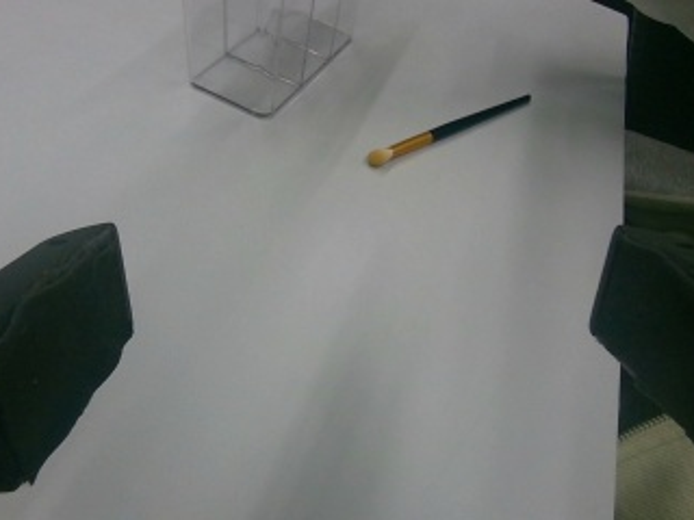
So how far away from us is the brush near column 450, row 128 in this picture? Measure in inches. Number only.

12.0

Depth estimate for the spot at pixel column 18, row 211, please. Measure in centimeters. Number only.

21.3

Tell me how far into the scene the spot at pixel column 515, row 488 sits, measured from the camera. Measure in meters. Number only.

0.185

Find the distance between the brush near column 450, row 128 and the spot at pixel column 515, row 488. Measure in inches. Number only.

8.3

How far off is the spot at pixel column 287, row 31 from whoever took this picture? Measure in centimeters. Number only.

28.9

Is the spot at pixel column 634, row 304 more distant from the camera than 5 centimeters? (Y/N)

Y

